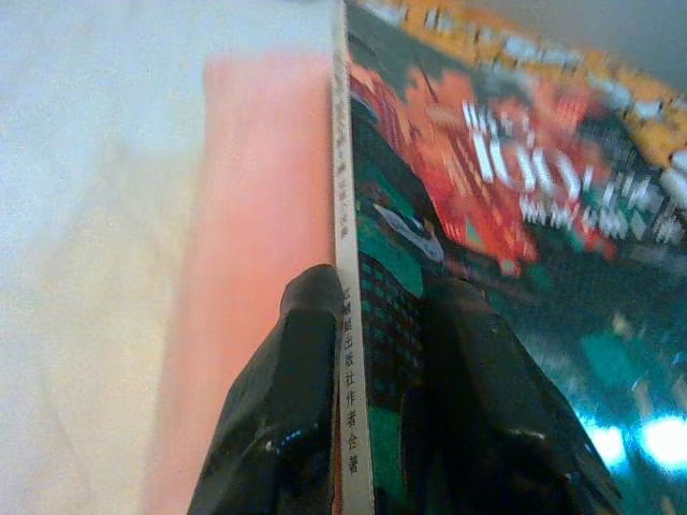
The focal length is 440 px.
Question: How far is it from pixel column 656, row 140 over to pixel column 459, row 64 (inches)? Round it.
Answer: roughly 3 inches

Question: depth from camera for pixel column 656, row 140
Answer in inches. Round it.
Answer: That's 7 inches.

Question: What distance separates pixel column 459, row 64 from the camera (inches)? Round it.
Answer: Approximately 7 inches.

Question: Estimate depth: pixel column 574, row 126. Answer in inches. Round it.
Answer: That's 7 inches.

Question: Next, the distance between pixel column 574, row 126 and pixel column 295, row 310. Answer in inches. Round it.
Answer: Looks like 6 inches.

